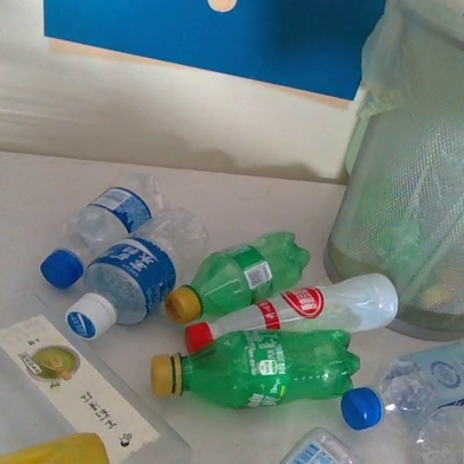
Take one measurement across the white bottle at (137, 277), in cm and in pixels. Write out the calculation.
Real size: about 6.0 cm
Opposite edges: (112, 247), (159, 303)
Apparent size = sqrt((159 - 112)^2 + (303 - 247)^2) = 73 px
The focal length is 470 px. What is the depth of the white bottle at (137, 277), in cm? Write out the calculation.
Depth = focal length * real size / apparent size = 470 * 6.0 / 73 = 38.6 cm
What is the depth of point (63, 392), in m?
0.273
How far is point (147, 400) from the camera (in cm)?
35.2
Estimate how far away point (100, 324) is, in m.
0.349
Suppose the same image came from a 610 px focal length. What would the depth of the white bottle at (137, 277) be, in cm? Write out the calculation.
Depth = focal length * real size / apparent size = 610 * 6.0 / 73 = 50.1 cm
